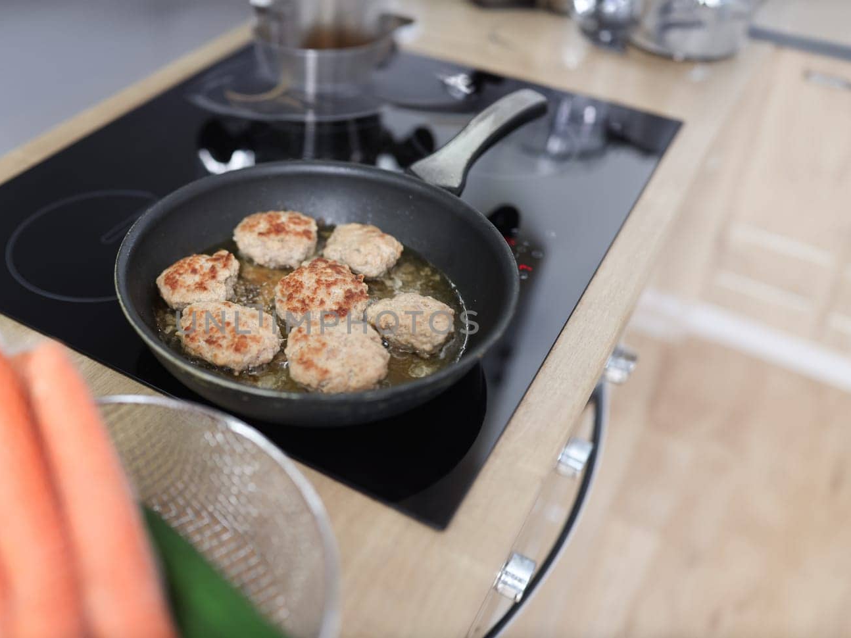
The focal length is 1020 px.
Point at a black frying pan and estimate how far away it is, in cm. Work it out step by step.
Location: (340, 203)
Edges: (125, 307), (485, 219)
Apparent size = √((485 - 125)² + (307 - 219)²) = 371 px
Physical size ≈ 26.7 cm
Depth = focal length × physical size / apparent size = 1020 × 26.7 / 371 = 73.4 cm
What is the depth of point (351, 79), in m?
0.999
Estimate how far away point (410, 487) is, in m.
0.601
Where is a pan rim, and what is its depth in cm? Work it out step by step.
Location: (291, 394)
Edges: (114, 268), (517, 296)
Apparent size = √((517 - 114)² + (296 - 268)²) = 404 px
Physical size ≈ 24.3 cm
Depth = focal length × physical size / apparent size = 1020 × 24.3 / 404 = 61.4 cm
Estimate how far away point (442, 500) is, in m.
0.594
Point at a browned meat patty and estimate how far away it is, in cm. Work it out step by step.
Location: (337, 356)
Edges: (285, 352), (389, 360)
Apparent size = √((389 - 285)² + (360 - 352)²) = 104 px
Physical size ≈ 6.5 cm
Depth = focal length × physical size / apparent size = 1020 × 6.5 / 104 = 63.8 cm
